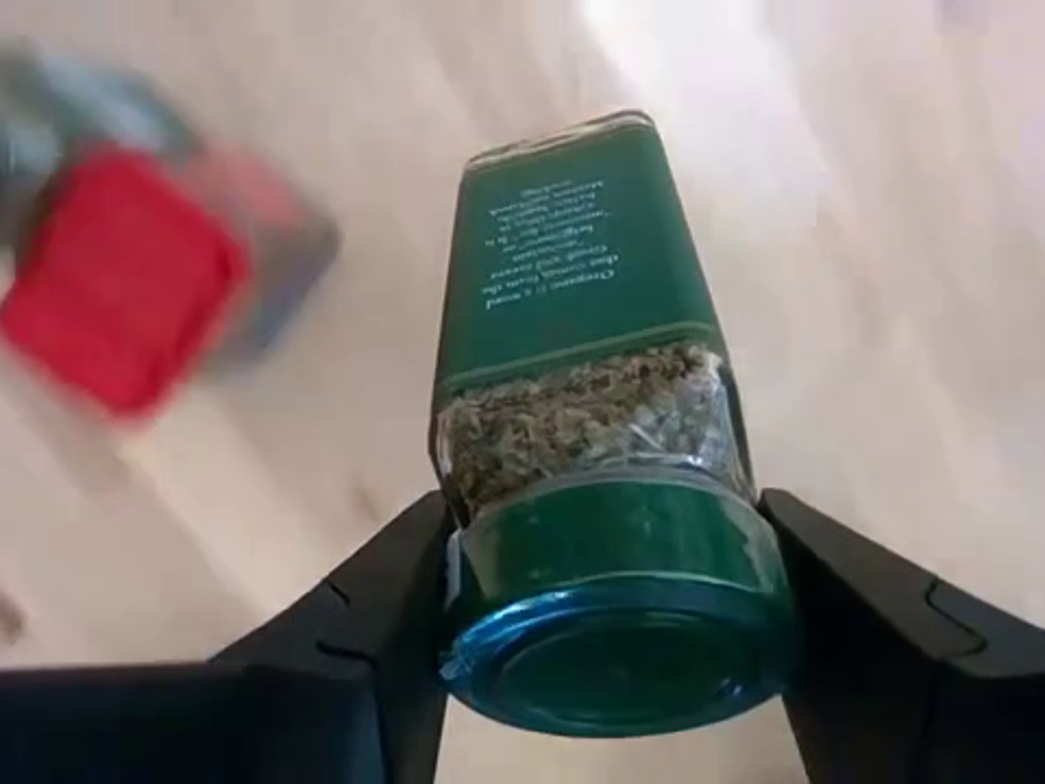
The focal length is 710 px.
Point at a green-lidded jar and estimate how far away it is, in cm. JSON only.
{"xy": [621, 621], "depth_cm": 7.0}
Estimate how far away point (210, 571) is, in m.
0.295
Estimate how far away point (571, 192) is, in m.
0.123
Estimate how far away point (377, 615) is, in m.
0.066
